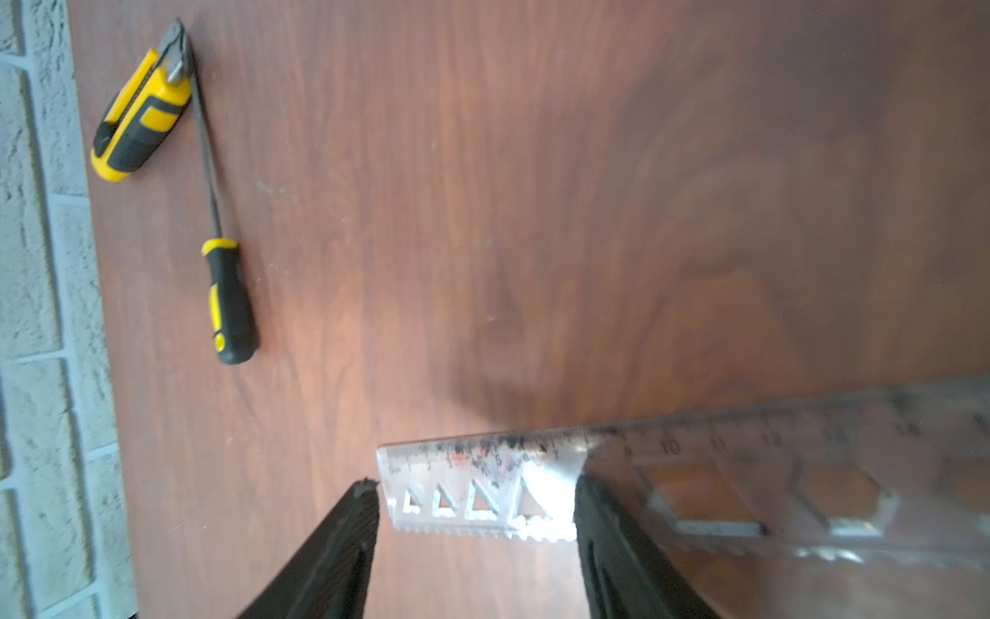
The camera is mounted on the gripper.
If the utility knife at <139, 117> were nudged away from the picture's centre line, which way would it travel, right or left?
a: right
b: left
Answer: b
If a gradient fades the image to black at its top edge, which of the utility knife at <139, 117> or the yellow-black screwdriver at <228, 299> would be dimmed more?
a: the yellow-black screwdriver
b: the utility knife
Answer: b
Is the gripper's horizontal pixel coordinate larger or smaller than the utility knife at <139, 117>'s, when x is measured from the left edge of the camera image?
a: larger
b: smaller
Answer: a
